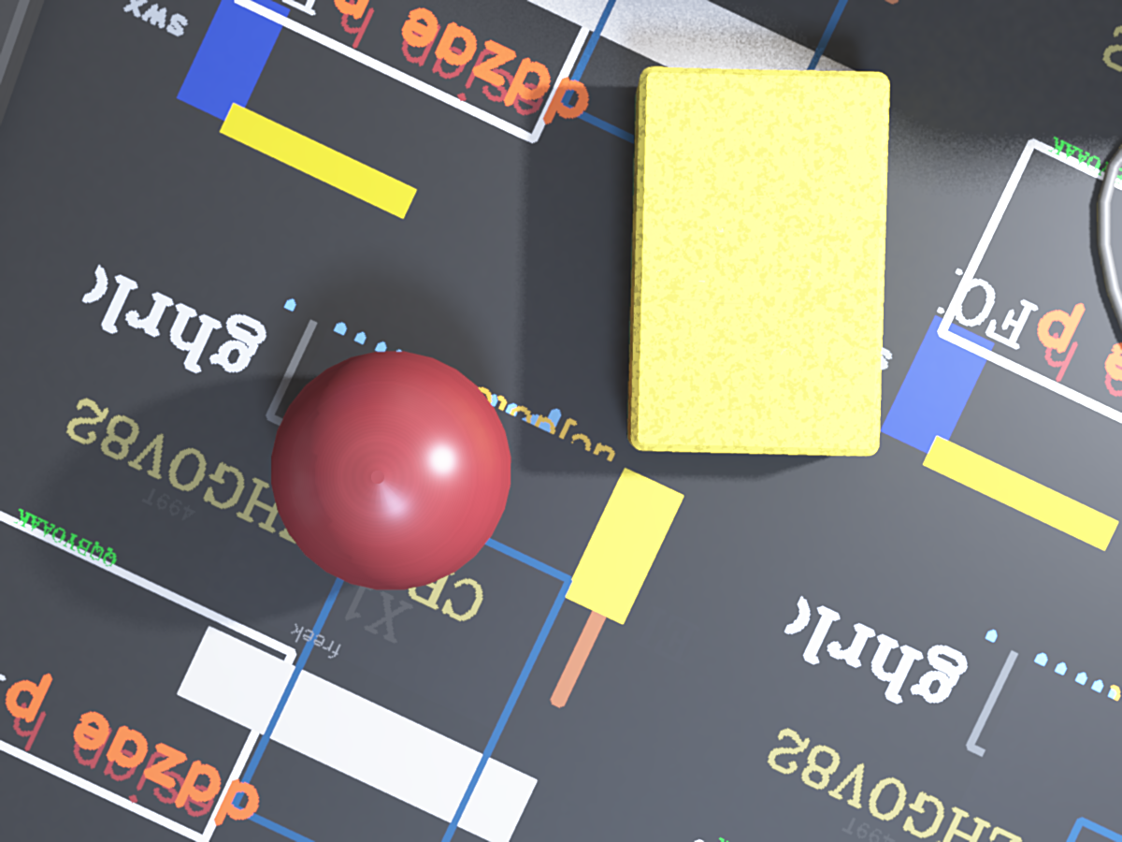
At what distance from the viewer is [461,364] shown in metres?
0.46

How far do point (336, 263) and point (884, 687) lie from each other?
0.21m

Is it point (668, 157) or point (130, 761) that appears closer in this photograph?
point (668, 157)

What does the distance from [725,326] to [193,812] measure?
217 mm

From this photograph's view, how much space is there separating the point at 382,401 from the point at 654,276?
86mm

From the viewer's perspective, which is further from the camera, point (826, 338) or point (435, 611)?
point (435, 611)

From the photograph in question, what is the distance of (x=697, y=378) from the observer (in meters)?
0.43

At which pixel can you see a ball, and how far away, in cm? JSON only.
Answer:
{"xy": [391, 470], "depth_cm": 39.3}

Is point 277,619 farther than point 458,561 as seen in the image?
Yes

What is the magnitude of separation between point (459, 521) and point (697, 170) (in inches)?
4.69

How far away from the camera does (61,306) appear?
45.8cm

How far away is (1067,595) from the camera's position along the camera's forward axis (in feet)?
1.51

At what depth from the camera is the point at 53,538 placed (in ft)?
1.51

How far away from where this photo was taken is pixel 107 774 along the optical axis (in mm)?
461

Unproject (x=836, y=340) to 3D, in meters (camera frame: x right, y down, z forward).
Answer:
(0.077, -0.023, 0.428)

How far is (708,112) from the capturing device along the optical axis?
16.81 inches

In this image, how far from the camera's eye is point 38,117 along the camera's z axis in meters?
0.46

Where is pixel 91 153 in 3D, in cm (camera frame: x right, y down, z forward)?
(-14.1, -8.0, 45.7)
